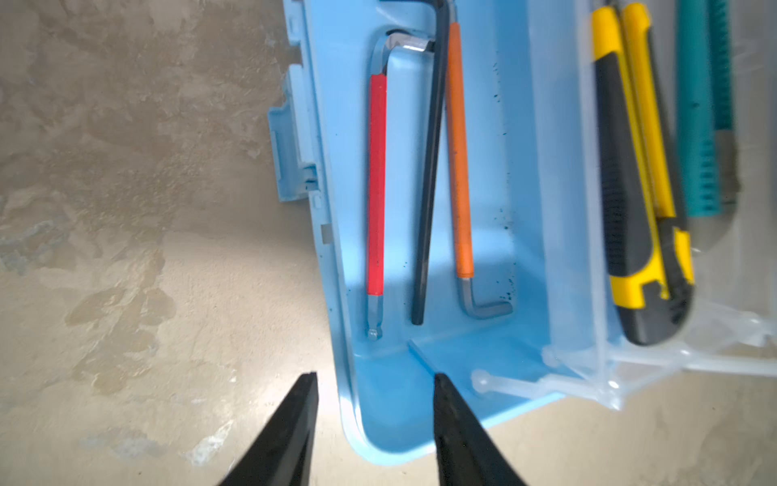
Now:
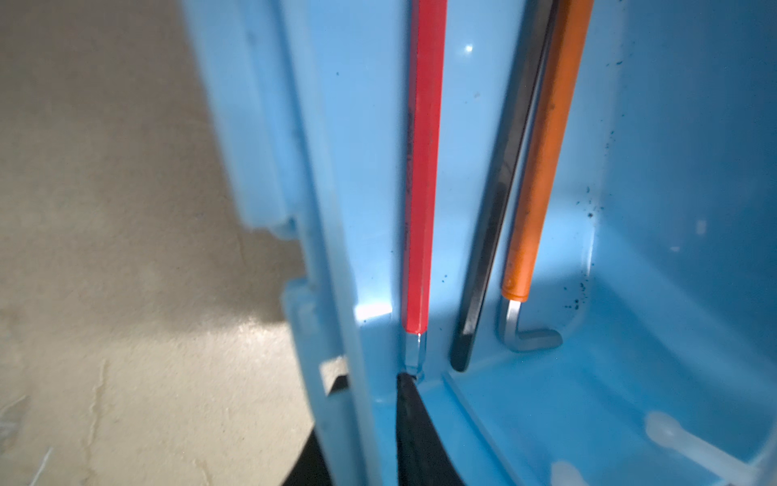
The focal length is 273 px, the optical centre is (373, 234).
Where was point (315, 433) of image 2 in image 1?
on the gripper
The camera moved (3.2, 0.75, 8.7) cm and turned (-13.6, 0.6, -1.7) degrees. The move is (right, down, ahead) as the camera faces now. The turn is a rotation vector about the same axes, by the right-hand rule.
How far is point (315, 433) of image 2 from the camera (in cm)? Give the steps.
In image 1: it moves with the camera, so can't triangulate
Estimated depth ≈ 6.9 cm
